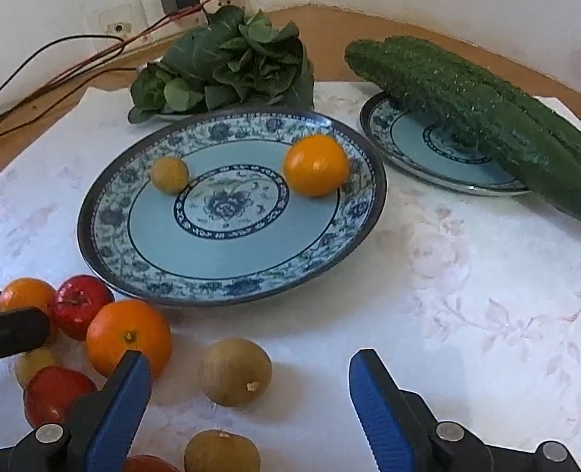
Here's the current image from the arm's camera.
which one closer to camera, the point at (146, 165) or the point at (460, 364)? Answer: The point at (460, 364).
Please tell me the depth of the point at (289, 357) as seen from the camera. Answer: 0.151 meters.
The point at (122, 69) and the point at (96, 324): which one is nearer to the camera? Answer: The point at (96, 324).
Is the point at (231, 296) in excess of 0.07 meters from the lens? True or false? Answer: True.
How far does the camera sit from the point at (80, 286)? Answer: 0.150 meters.
Estimate the real-world distance between the point at (122, 69) and the point at (96, 324). Answer: 0.440 meters.
